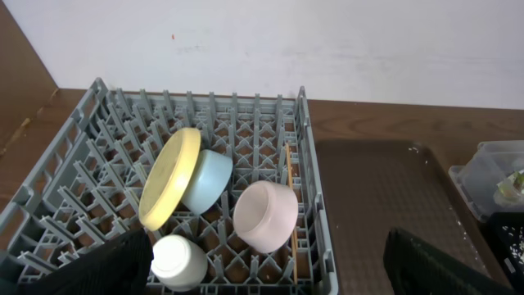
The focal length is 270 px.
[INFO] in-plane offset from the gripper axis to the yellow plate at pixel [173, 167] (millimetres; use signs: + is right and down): -132, 126
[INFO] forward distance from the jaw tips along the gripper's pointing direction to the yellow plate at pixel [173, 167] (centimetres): 26.7
